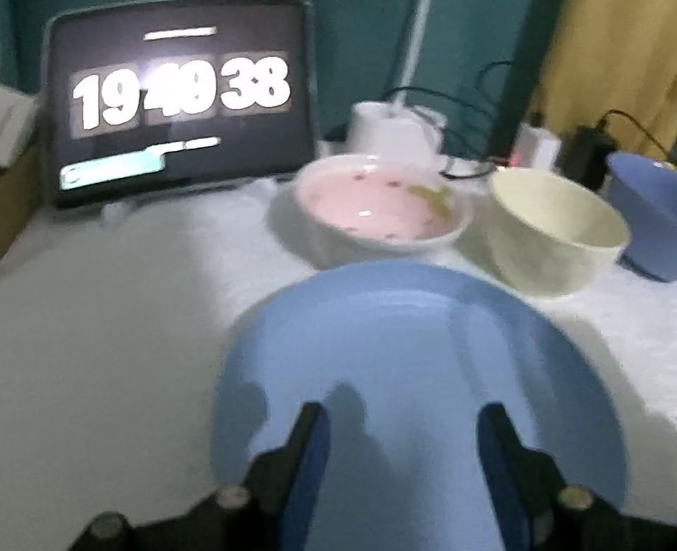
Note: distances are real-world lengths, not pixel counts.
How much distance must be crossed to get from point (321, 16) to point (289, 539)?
1.412 ft

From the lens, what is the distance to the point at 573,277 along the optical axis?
0.279 m

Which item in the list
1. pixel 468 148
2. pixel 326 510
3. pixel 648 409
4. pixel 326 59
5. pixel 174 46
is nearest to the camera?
pixel 326 510

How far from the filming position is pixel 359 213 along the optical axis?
0.341 m

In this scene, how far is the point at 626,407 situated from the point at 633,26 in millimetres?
395

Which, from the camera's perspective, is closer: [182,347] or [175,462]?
[175,462]

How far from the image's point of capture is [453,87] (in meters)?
0.428

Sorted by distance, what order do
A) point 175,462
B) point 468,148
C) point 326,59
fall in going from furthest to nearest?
point 468,148, point 326,59, point 175,462

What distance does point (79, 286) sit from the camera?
269 millimetres

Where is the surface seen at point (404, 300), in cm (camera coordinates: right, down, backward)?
(3.8, 1.4, -24.8)

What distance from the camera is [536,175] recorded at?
34.2 centimetres

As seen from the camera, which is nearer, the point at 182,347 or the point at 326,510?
the point at 326,510

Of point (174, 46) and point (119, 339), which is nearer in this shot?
point (119, 339)

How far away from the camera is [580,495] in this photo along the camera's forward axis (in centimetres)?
6.6

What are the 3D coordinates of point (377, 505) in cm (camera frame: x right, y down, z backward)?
(1.5, 10.0, -17.1)

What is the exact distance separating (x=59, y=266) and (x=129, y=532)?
279 mm

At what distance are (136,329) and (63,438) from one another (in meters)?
0.083

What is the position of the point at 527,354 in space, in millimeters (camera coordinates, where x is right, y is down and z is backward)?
(108, 45, -231)

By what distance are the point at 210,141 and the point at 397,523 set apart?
12.59 inches

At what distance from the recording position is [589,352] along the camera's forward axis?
0.268 meters

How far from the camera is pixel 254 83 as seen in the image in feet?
1.173

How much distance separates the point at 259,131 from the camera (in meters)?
0.368

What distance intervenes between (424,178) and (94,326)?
0.260 m
